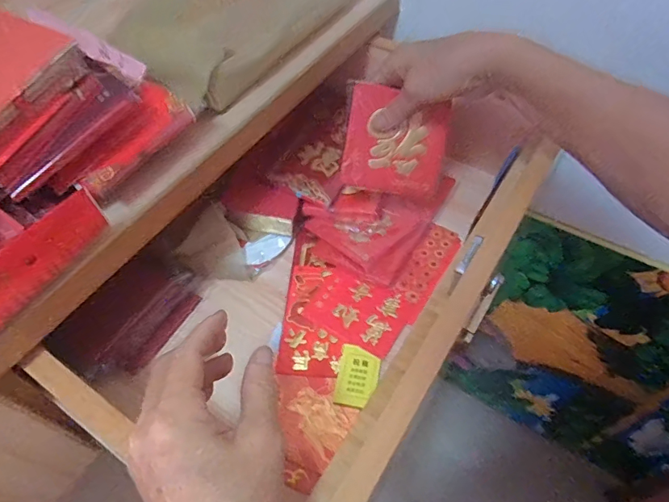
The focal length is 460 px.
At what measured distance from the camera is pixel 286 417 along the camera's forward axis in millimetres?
385

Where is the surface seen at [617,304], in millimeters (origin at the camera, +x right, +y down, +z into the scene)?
(390, 74, 629)

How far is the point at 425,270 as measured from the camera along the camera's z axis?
1.523 ft

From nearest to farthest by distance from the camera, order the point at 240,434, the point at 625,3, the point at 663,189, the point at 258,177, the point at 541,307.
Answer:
the point at 240,434 < the point at 663,189 < the point at 625,3 < the point at 258,177 < the point at 541,307

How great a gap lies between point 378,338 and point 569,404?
24.55 inches

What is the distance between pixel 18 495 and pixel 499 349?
29.77 inches

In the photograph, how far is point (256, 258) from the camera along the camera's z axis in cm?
46.5

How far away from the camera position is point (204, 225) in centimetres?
45.2

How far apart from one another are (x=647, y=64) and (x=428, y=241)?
0.809ft

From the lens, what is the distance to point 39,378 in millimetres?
297

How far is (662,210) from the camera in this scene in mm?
307

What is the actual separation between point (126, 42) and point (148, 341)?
26.4 cm

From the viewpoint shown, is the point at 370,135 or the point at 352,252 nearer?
the point at 370,135

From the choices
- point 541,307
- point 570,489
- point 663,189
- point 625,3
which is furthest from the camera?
point 570,489

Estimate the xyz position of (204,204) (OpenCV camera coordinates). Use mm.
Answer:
(-128, -46, 452)

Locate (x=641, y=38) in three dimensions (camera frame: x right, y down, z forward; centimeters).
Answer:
(25.9, -17.9, 38.4)

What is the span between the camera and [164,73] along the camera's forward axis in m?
0.374

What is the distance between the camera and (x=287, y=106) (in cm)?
41.7

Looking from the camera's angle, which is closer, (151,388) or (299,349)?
(151,388)

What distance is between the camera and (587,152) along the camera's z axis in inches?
13.02

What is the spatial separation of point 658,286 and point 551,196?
6.80 inches

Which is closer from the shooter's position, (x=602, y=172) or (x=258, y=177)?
(x=602, y=172)

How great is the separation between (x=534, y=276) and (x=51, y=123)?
62.5 centimetres
